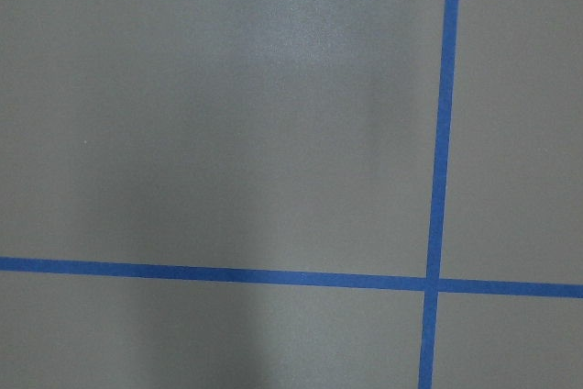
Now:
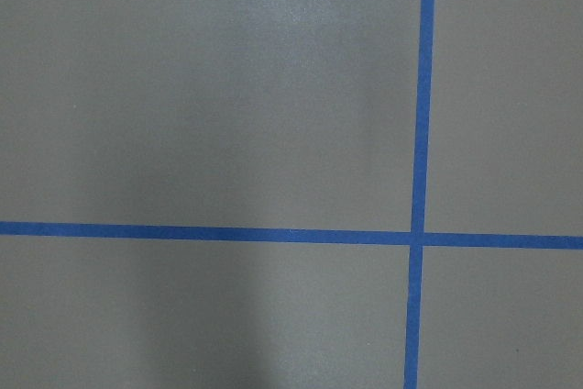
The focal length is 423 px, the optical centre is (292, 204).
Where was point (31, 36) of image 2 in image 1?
[43, 69]
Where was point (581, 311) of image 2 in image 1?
out of view
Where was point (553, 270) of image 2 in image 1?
[569, 319]
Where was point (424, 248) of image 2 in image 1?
[440, 294]
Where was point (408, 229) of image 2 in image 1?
[423, 275]
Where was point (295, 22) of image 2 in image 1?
[313, 62]
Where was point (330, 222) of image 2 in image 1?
[344, 266]
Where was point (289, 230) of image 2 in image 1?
[301, 273]
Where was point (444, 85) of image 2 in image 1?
[463, 129]
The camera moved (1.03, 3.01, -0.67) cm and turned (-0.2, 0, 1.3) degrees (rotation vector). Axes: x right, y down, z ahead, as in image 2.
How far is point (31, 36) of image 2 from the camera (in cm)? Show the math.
Same point in image 1: (43, 69)
Lens distortion: small
Corrected for the turn = (43, 69) rotated by (0.2, 0, -1.3) degrees = (40, 73)
Shift in y = 73 - 36 = 37 px
Pixels from centre = 73 - 204 = -131 px
Depth = (focal length × move down - pixels from centre × move ahead) / shift = (423 × 3.01 - (-131) × (-0.67)) / 37 = (1273.23 - 87.77) / 37 = 1185.46 / 37 = 32.0 cm
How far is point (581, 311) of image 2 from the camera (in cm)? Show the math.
Same point in image 1: out of view, so can't triangulate
Estimated depth ≈ 32.5 cm
